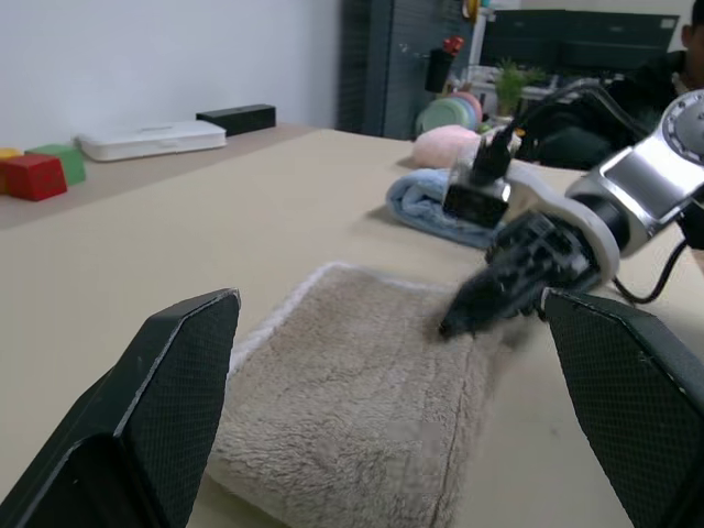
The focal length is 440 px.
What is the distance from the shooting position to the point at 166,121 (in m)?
0.759

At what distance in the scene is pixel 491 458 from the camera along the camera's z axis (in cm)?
18.7

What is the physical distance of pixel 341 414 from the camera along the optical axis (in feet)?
0.576

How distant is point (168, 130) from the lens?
2.162ft

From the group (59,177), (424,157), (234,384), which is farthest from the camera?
(424,157)

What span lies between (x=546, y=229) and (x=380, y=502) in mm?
178

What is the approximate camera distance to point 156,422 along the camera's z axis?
6.2 cm

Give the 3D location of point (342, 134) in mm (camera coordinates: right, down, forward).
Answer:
(-18, -250, 825)

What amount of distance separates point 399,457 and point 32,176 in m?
0.480

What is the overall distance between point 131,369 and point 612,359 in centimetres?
7.9

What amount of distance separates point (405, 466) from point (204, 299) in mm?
105

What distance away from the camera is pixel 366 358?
0.213 metres

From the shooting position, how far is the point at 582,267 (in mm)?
247

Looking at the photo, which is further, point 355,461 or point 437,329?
point 437,329

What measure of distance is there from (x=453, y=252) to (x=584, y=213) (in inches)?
6.24

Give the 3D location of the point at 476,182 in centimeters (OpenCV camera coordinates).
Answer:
(7.7, -5.2, 26.8)

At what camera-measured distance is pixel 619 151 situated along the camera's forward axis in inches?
10.53

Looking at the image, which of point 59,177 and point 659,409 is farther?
point 59,177

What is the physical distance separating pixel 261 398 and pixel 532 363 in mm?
159

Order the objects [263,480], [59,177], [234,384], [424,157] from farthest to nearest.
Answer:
[424,157] > [59,177] > [234,384] > [263,480]

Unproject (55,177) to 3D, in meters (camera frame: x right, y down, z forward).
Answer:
(-0.324, -0.096, 0.466)

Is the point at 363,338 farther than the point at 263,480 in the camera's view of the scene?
Yes

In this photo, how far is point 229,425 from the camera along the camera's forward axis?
6.57 inches
